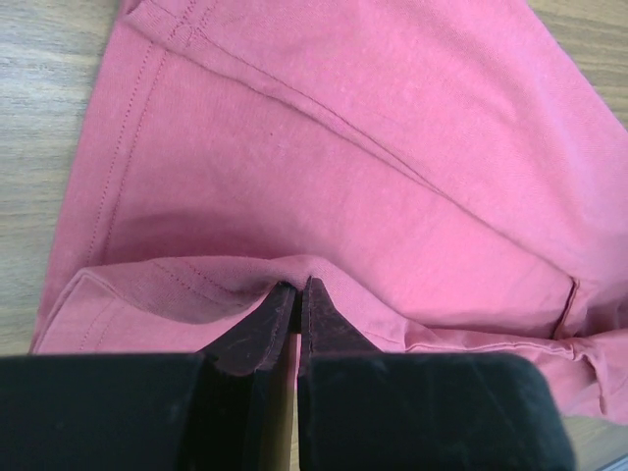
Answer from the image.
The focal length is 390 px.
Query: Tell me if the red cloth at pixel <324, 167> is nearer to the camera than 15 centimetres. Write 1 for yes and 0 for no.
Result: 0
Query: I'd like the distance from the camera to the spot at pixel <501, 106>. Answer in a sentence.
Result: The spot at pixel <501, 106> lies at roughly 21.9 centimetres from the camera.
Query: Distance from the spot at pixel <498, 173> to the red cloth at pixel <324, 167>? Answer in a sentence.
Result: The distance separating the red cloth at pixel <324, 167> and the spot at pixel <498, 173> is roughly 12.1 centimetres.
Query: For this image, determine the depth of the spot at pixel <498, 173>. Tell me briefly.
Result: The depth of the spot at pixel <498, 173> is 24.1 centimetres.
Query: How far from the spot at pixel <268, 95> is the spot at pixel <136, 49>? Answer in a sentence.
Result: The spot at pixel <136, 49> and the spot at pixel <268, 95> are 5.4 centimetres apart.
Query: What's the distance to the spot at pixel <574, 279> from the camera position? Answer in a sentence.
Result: Looking through the camera, the spot at pixel <574, 279> is about 33.1 centimetres away.
